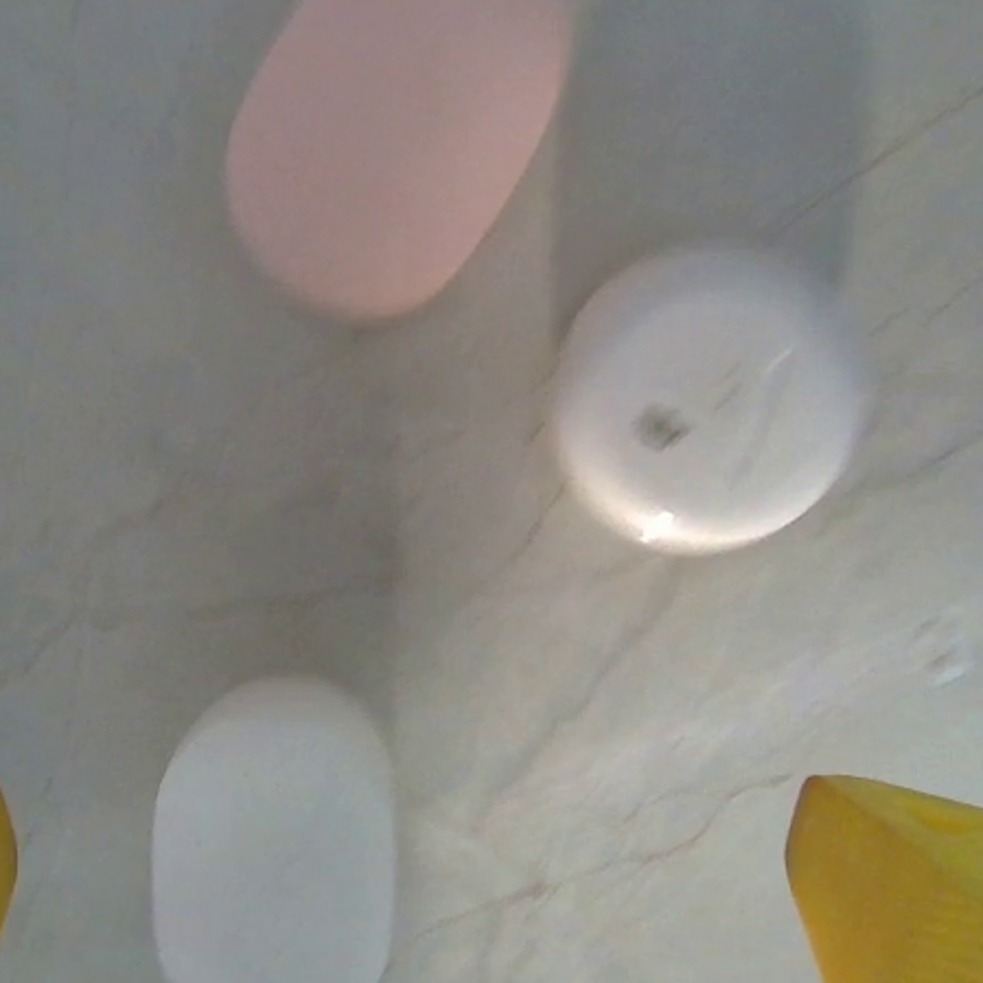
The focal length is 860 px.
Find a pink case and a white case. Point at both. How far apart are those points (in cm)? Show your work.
Pink case: pixel (392, 139), depth ≈ 12.5 cm
White case: pixel (272, 846), depth ≈ 13.9 cm
Difference in the image plane ≈ 11.1 cm
Depth difference = 13.9 − 12.5 = 1.4 cm
Total distance = √(difference in the image plane² + depth difference²) = √(11.1² + 1.4²) = 11.2 cm
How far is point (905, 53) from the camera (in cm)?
14.5
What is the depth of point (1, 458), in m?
0.157
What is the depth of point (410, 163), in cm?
12.6
